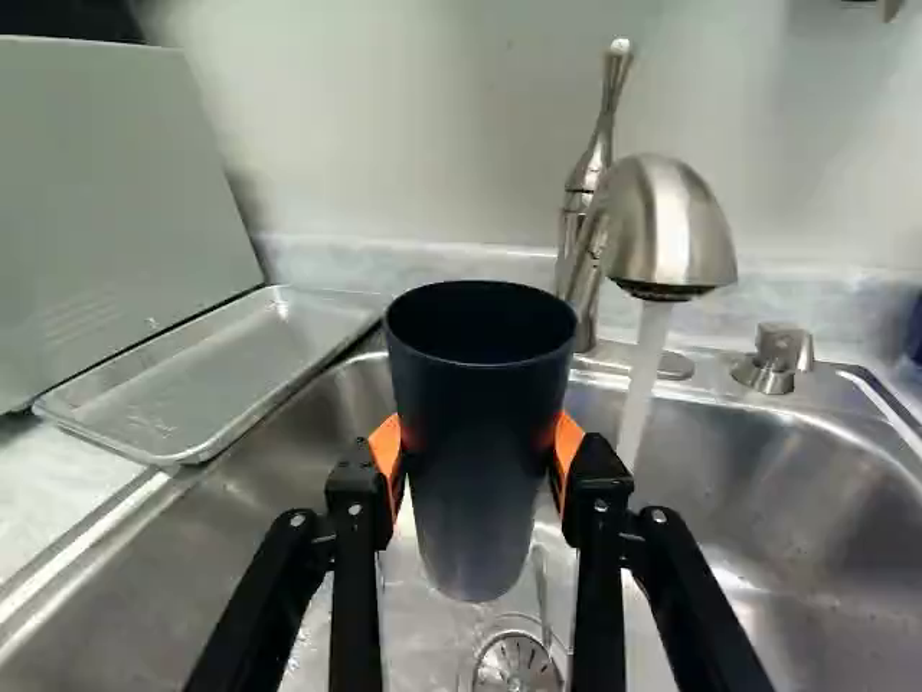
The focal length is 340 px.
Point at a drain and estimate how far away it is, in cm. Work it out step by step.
Pixel: (513, 662)
Edges: (476, 661), (552, 661)
Size in pixels = 552 − 476 = 76 px
Real size ≈ 7.6 cm
Distance = focal length × real size / size in pixels = 340 × 7.6 / 76 = 34.0 cm
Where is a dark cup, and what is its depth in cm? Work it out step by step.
Pixel: (481, 349)
Edges: (480, 281), (480, 600)
Size in pixels = 600 − 281 = 319 px
Real size ≈ 16.5 cm
Distance = focal length × real size / size in pixels = 340 × 16.5 / 319 = 17.6 cm
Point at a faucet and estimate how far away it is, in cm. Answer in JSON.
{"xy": [644, 227], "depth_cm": 14.0}
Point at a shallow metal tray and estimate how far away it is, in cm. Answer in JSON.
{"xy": [180, 395], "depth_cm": 35.4}
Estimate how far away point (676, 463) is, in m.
0.36
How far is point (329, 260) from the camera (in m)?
0.53
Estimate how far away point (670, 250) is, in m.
0.13
